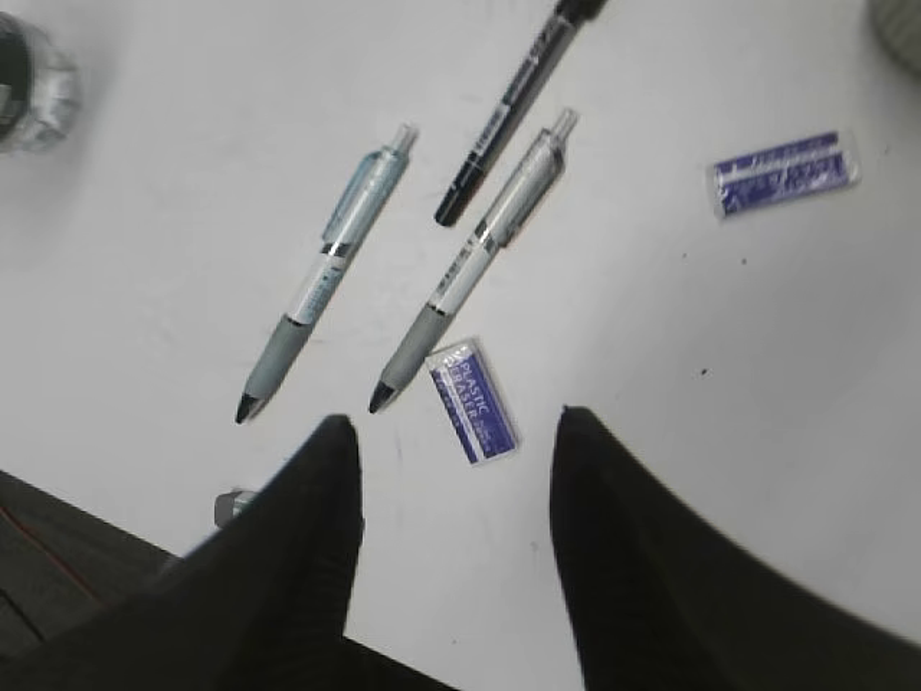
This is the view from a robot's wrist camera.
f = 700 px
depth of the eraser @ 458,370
That's 0.277 m.
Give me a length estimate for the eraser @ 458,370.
Around 0.046 m, longest side.
